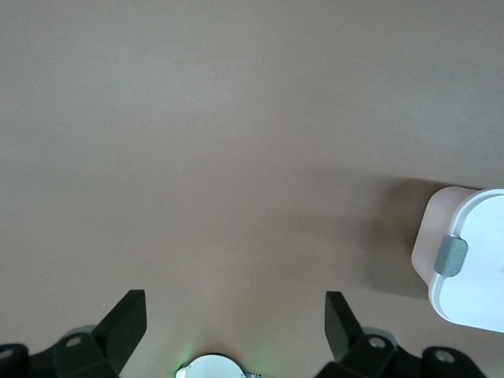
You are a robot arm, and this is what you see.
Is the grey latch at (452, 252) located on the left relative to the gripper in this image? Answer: No
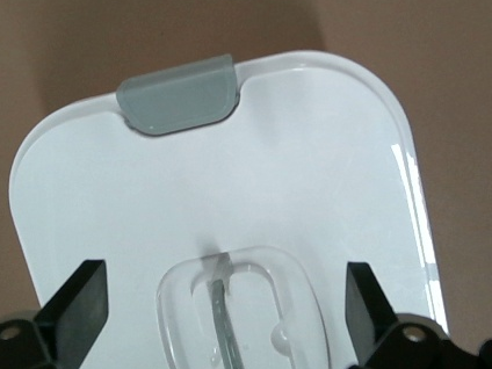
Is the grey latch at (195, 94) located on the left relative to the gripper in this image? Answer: Yes
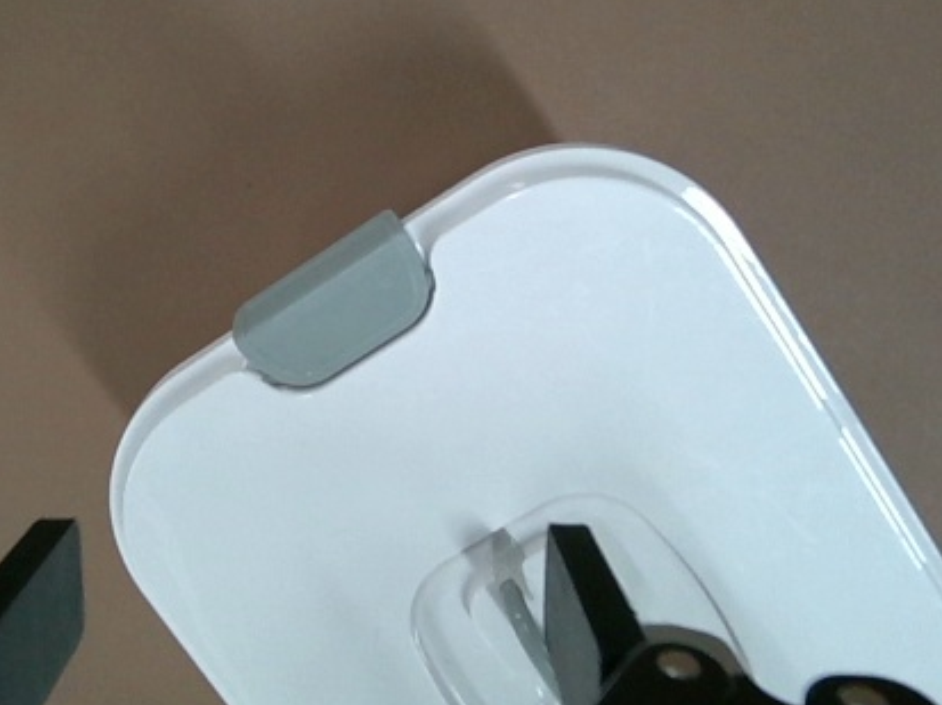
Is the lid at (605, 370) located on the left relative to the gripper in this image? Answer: No
